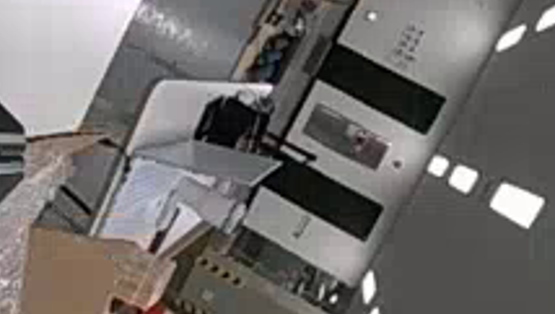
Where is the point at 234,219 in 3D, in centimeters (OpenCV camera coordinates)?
(-12.1, 17.4, 156.4)

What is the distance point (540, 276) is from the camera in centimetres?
402.2

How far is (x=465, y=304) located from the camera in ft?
16.687

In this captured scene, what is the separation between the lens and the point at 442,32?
9.859 metres

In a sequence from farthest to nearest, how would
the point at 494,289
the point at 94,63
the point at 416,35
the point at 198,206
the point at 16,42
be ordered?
the point at 416,35
the point at 494,289
the point at 198,206
the point at 94,63
the point at 16,42

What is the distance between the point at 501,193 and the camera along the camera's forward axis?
5.683 metres

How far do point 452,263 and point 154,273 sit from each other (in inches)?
211.04

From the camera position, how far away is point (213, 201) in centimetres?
154.0

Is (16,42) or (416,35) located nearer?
(16,42)

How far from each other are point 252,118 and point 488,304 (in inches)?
147.21

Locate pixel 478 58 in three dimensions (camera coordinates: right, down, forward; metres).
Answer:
(3.423, -1.690, 9.751)

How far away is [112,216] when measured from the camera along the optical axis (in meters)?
1.072

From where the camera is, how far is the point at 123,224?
1173mm

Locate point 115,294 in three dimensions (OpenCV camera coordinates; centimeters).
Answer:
(-37.0, 31.4, 126.2)

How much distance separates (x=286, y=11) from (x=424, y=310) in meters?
3.477

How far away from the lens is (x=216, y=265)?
841.5 cm

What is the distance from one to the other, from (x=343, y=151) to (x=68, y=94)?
32.836 ft

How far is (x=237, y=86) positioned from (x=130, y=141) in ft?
1.941

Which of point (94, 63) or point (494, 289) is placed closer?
point (94, 63)

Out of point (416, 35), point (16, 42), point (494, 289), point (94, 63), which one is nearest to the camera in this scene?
point (16, 42)

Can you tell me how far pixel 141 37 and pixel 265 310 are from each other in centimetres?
612.7

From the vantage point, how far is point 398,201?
10.206m

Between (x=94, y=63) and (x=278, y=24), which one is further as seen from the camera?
(x=278, y=24)
